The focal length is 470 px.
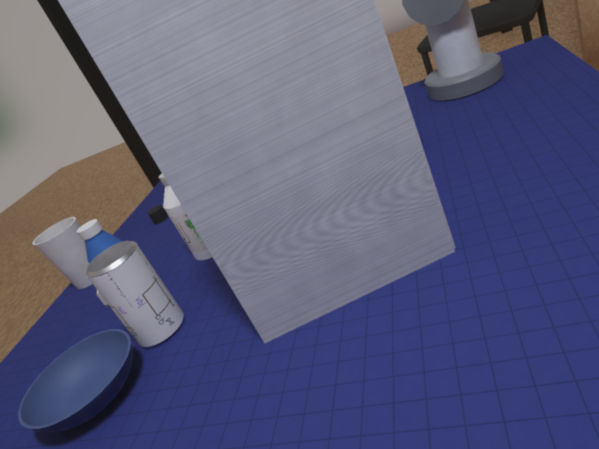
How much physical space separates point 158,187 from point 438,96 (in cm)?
68.7

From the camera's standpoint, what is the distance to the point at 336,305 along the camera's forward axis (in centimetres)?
50.1

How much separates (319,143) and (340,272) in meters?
0.138

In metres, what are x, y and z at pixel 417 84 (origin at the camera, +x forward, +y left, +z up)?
(1.012, -0.252, 0.299)

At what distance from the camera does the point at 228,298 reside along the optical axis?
60.4 centimetres

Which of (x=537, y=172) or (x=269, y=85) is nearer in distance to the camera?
(x=269, y=85)

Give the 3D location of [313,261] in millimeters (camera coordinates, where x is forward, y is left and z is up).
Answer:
(474, -14, -37)

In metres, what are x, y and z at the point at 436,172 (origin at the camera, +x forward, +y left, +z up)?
(0.660, -0.190, 0.073)

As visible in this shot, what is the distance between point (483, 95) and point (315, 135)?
1.702 ft

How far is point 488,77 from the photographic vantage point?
82.5 cm

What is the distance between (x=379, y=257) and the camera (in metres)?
0.487

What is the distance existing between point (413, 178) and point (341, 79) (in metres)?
0.121

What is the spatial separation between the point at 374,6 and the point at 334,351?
30.9cm

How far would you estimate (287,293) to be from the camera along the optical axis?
1.585 ft

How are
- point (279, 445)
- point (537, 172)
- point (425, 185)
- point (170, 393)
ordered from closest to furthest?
point (279, 445)
point (425, 185)
point (170, 393)
point (537, 172)

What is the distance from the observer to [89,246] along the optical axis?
0.626m

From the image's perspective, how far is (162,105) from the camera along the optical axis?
385mm

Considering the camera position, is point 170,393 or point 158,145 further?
point 170,393

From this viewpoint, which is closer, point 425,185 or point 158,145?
point 158,145

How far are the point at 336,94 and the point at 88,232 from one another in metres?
0.395

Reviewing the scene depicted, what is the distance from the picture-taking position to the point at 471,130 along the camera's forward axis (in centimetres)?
72.3

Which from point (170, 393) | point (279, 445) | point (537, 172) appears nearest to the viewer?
point (279, 445)

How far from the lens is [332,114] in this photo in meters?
0.416
